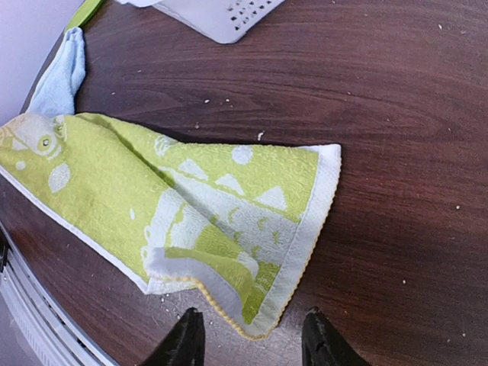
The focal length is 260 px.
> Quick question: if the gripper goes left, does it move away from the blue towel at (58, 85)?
no
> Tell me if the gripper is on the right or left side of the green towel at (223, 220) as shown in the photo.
right
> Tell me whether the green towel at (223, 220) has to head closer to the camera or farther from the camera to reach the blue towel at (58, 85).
farther
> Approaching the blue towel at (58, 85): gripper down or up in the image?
up
